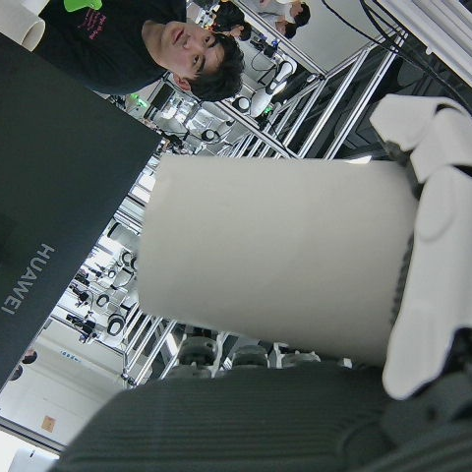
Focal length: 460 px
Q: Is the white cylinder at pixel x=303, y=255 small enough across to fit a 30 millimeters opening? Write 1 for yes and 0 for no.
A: 0
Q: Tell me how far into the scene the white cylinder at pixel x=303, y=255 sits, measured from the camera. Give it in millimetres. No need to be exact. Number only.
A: 111
